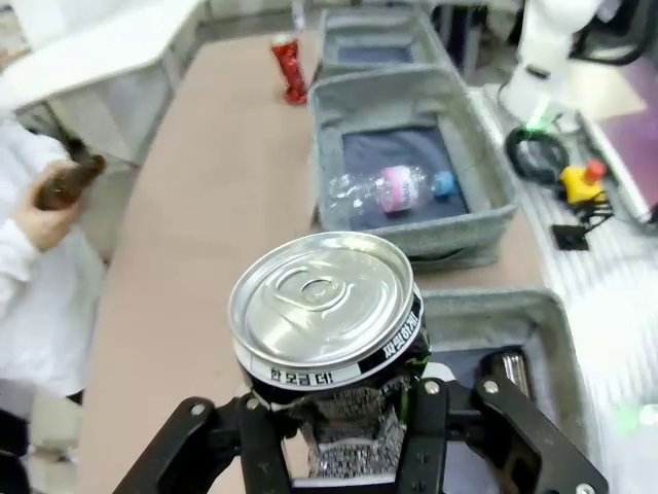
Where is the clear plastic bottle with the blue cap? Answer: It is lying inside a grey fabric bin.
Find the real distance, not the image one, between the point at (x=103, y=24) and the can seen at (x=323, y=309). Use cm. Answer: 170.0 cm
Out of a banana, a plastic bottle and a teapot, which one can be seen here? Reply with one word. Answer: Bottle
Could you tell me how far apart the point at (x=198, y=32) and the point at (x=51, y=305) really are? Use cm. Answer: 321.4 cm
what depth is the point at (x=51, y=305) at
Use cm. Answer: 44.7 cm
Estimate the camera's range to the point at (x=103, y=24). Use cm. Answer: 113.3 cm
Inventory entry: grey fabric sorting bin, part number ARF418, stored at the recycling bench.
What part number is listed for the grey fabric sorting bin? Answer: The part number listed for the bin is ARF418.
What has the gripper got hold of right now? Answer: A can with a silver top
